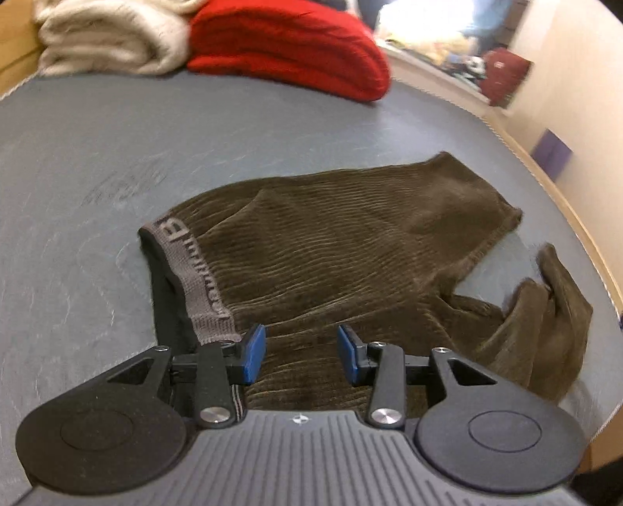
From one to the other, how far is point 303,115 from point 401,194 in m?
0.27

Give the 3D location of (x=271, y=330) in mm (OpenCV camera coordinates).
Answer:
(-31, 59, 214)

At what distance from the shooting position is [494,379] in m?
0.07

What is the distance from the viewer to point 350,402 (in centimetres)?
19.2

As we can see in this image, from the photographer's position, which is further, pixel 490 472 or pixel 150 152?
pixel 150 152

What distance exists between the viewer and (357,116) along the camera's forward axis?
61.1 cm

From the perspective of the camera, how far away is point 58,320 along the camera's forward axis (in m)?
0.17

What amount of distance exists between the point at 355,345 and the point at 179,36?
0.84m

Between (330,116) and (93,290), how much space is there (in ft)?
1.78

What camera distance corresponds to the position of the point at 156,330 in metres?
0.20

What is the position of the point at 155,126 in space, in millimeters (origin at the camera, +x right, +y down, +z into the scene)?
(-249, -206, 388)

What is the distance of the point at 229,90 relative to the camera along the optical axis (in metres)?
0.54

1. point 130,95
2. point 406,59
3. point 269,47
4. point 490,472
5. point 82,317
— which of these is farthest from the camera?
point 406,59

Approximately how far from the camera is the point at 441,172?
0.52 metres

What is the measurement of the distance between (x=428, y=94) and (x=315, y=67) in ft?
2.43

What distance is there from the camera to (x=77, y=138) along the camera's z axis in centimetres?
32.5
